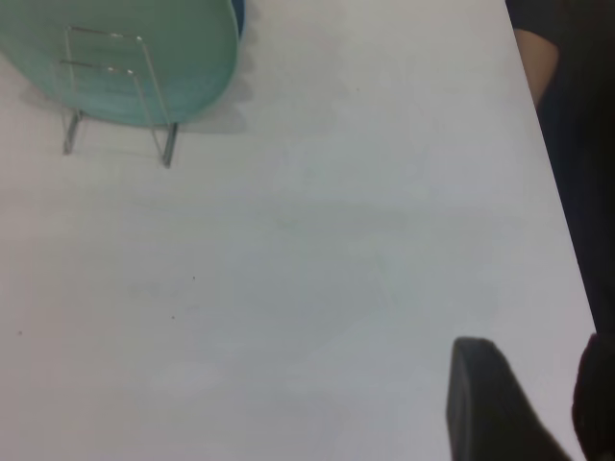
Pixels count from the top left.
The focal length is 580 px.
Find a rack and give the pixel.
x=170, y=146

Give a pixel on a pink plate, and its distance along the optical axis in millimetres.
Not in this picture

